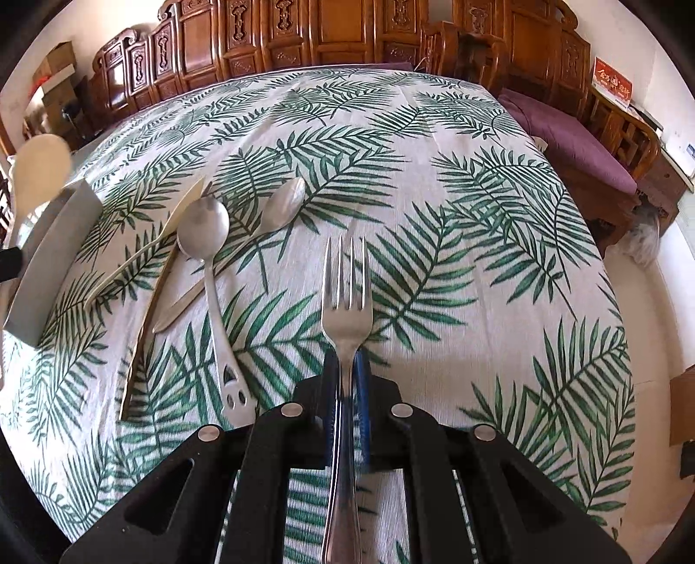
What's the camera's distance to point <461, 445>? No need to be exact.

Roughly 3 in.

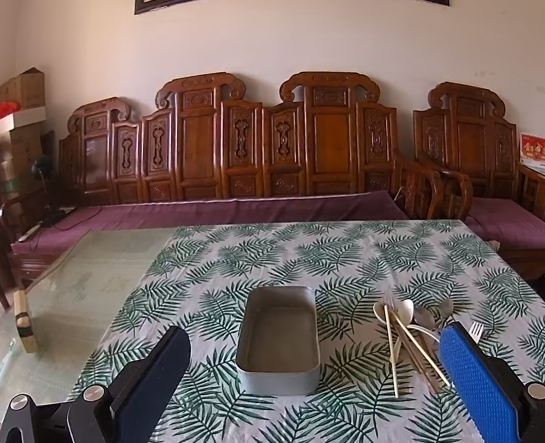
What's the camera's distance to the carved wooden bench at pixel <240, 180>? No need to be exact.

Roughly 63 in.

